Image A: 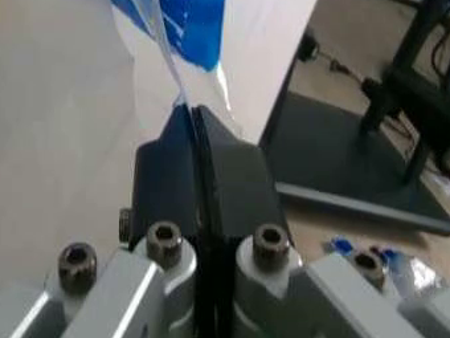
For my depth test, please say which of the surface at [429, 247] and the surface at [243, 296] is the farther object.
The surface at [429, 247]
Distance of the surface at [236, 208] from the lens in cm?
~10.4 cm
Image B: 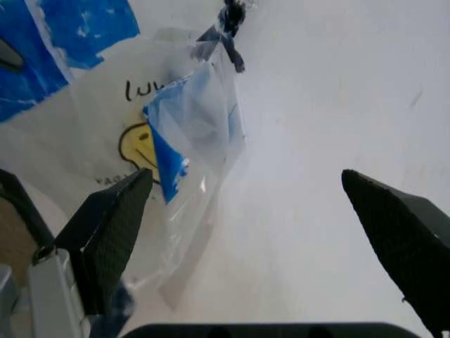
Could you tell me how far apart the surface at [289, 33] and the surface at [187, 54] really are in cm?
~17.7 cm
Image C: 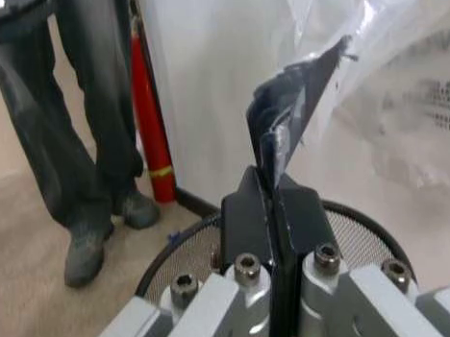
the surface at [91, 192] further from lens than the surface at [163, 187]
No
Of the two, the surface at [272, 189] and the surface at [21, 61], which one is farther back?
The surface at [21, 61]
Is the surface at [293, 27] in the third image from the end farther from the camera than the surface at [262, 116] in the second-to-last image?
Yes
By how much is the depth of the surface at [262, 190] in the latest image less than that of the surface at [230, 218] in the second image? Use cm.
29.6 cm
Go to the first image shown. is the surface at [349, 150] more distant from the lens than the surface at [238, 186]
Yes
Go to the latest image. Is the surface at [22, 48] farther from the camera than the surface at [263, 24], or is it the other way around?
The surface at [22, 48]
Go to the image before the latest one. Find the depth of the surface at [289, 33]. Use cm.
~36.6 cm
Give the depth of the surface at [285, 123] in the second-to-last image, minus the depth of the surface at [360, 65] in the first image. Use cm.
-197.3 cm
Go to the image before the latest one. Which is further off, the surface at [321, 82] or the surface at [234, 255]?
The surface at [234, 255]
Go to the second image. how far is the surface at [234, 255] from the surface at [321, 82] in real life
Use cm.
~26.6 cm
